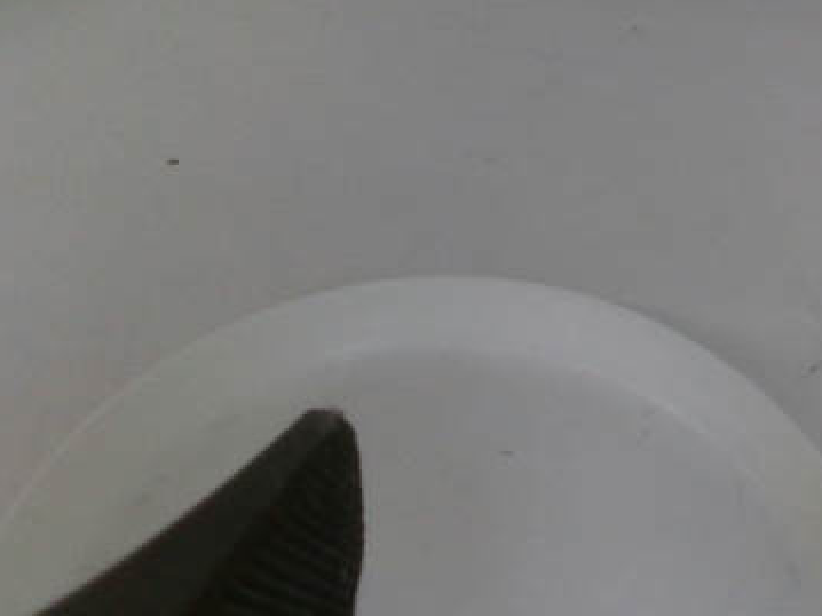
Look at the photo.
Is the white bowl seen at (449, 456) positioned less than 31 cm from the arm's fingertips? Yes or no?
Yes.
